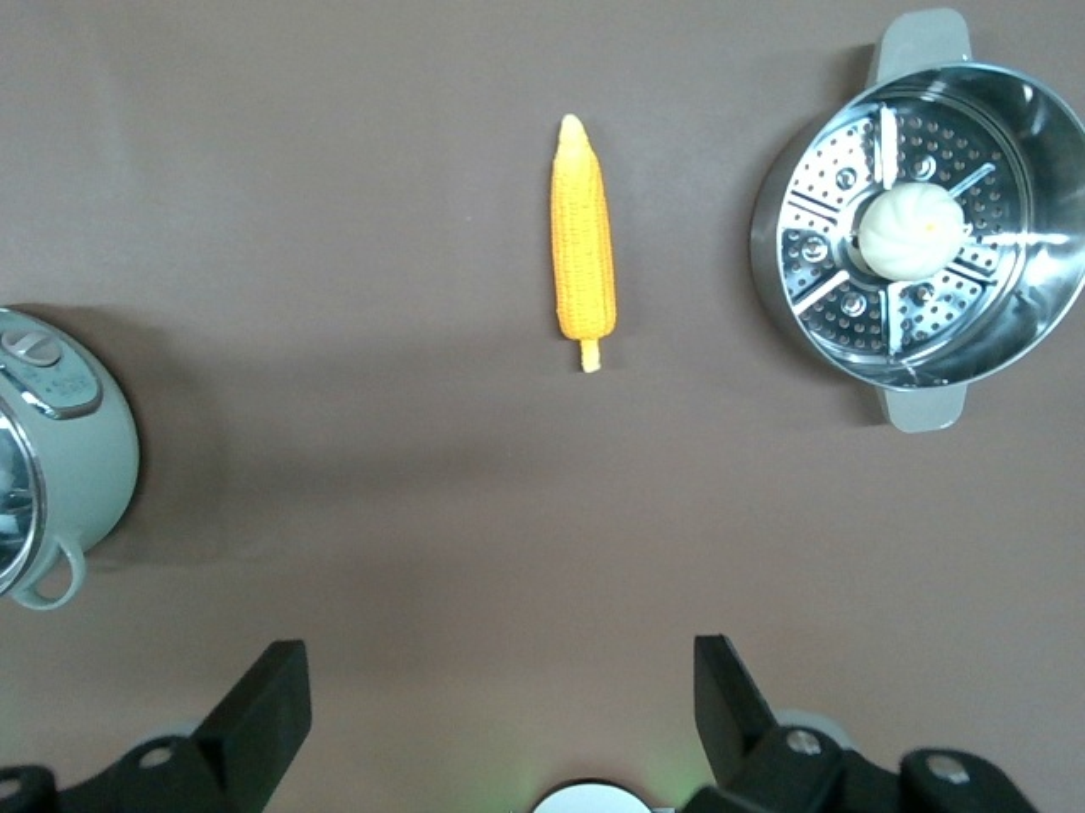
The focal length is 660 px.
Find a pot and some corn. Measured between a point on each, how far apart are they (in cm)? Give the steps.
Pot: pixel (970, 136), depth: about 54.2 cm
Corn: pixel (578, 219), depth: about 53.2 cm
Gap in the image plane: about 33.6 cm
Depth gap = 54.2 - 53.2 = 1.0 cm
Total distance = sqrt(gap in the image plane^2 + depth gap^2) = sqrt(33.6^2 + 1.0^2) = 33.6 cm
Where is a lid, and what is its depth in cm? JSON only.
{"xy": [21, 486], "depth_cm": 50.1}
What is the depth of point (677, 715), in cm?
68.3
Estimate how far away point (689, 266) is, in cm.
57.4
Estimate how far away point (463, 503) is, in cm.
63.4
